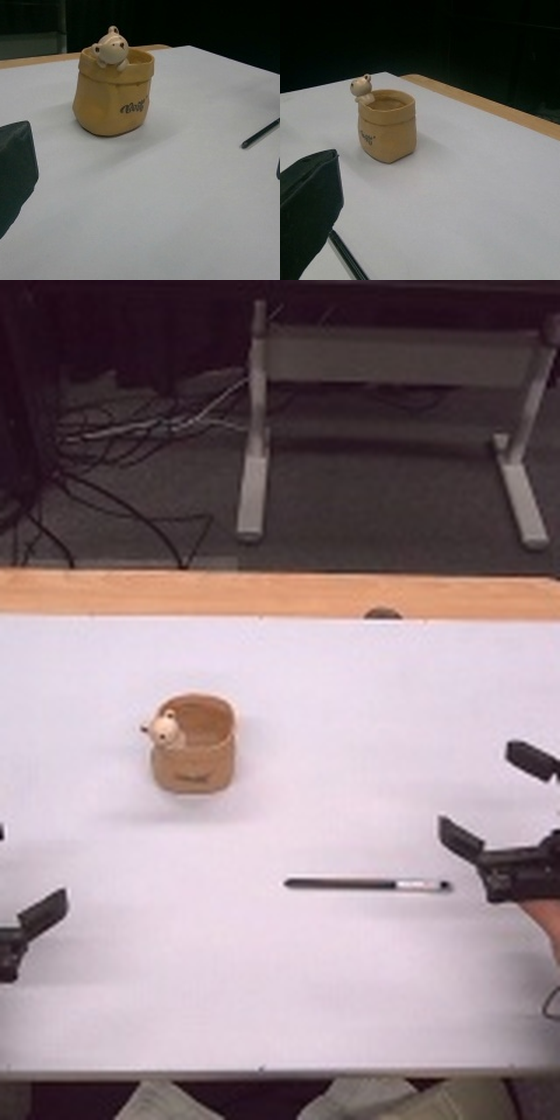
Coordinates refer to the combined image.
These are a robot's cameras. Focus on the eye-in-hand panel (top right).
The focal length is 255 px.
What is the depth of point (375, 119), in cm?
30.8
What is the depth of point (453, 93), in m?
0.618
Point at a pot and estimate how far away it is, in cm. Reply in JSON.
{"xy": [387, 125], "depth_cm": 31.2}
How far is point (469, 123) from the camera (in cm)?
45.4
